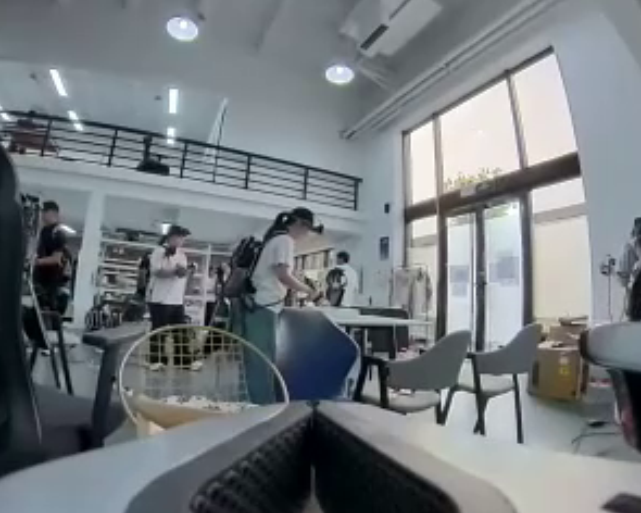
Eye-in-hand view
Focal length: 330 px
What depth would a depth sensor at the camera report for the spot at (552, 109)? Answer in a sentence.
The spot at (552, 109) appears at a camera distance of 3.78 meters.
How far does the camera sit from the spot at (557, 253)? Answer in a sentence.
The distance from the camera to the spot at (557, 253) is 3.72 meters.
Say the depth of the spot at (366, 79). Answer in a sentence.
From the viewpoint of this photo, the spot at (366, 79) is 6.66 meters away.
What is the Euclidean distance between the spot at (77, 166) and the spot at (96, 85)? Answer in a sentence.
The estimated distance from the spot at (96, 85) to the spot at (77, 166) is 2.08 meters.
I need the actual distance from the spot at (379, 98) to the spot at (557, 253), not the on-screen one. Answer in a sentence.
In the real scene, the spot at (379, 98) and the spot at (557, 253) are separated by 4.69 meters, point to point.
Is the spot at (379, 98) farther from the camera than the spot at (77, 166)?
yes
